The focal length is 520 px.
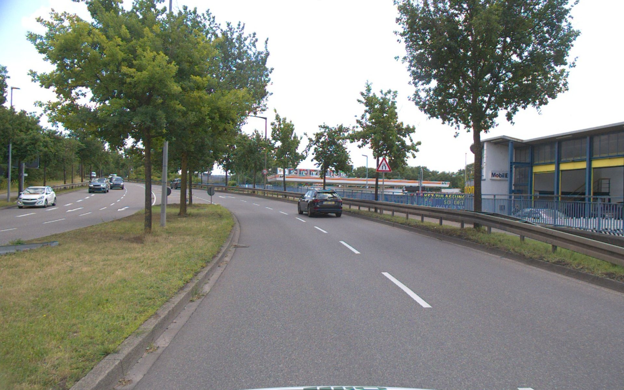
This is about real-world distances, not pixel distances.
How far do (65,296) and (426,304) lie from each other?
4786 mm

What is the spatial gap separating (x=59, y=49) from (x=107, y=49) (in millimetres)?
1194

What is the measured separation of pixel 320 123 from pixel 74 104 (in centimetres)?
2577

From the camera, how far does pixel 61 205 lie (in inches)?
1558

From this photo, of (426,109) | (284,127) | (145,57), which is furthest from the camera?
(284,127)

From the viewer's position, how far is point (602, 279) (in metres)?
8.64

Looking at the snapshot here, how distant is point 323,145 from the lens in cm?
4129

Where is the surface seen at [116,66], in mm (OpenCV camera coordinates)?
(-5365, -3207, 14056)

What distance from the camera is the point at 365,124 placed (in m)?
28.4

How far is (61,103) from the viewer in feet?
50.7

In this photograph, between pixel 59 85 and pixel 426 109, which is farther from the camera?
pixel 426 109

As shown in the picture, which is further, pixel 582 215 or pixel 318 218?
pixel 318 218

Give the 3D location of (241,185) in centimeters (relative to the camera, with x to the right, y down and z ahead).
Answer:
(-1137, -90, 7899)

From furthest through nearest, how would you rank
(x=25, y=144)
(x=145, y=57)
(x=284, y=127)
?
(x=284, y=127) → (x=25, y=144) → (x=145, y=57)

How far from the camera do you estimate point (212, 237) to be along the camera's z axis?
587 inches

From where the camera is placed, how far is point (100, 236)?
15495mm

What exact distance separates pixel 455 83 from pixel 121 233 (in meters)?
12.2

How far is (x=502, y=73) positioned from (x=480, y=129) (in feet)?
6.43

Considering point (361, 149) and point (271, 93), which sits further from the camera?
point (271, 93)

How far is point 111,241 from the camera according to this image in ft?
46.4

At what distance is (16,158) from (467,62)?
40372 mm

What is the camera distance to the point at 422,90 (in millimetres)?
18597

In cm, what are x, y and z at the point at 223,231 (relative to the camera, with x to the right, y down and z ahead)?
(-299, 121, 1674)
